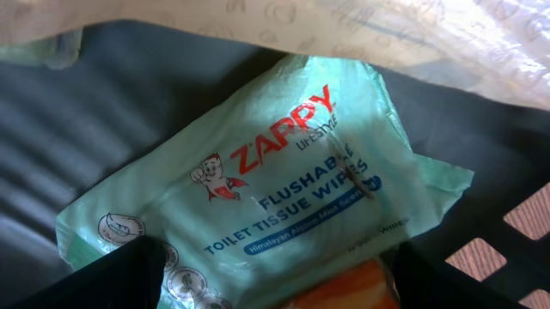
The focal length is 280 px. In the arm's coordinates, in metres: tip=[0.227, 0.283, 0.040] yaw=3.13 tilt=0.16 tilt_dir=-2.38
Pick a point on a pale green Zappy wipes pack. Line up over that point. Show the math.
Pale green Zappy wipes pack: pixel (257, 197)
Going straight down, the gripper lands at: (273, 253)
Offset right in the picture ≈ -0.005 m
Offset up in the picture ≈ 0.023 m
Picture right, in the arm's axes = (cos(yaw), sin(yaw)) = (cos(3.13), sin(3.13)) = (-1.000, 0.012)
Picture up, in the arm's axes = (-sin(yaw), cos(yaw)) = (-0.012, -1.000)
Move = offset right * picture right + offset up * picture up = -0.005 * (-1.000, 0.012) + 0.023 * (-0.012, -1.000) = (0.005, -0.023) m
Goal = tip + move = (0.227, 0.283) + (0.005, -0.023) = (0.232, 0.260) m
Length of the move = sqrt(0.005^2 + (-0.023)^2) = 0.024 m
Lined up before moving (within 0.02 m)? 0.024 >= 0.02, so no
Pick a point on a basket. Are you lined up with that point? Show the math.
Basket: pixel (94, 120)
Going straight down, the gripper lands at: (273, 253)
Offset right in the picture ≈ -0.057 m
Offset up in the picture ≈ 0.043 m
Picture right, in the arm's axes = (cos(yaw), sin(yaw)) = (cos(3.13), sin(3.13)) = (-1.000, 0.012)
Picture up, in the arm's axes = (-sin(yaw), cos(yaw)) = (-0.012, -1.000)
Move = offset right * picture right + offset up * picture up = -0.057 * (-1.000, 0.012) + 0.043 * (-0.012, -1.000) = (0.056, -0.044) m
Goal = tip + move = (0.227, 0.283) + (0.056, -0.044) = (0.283, 0.239) m
Length of the move = sqrt(0.056^2 + (-0.044)^2) = 0.071 m
Lined up (within 0.02 m)? 0.071 >= 0.02, so no
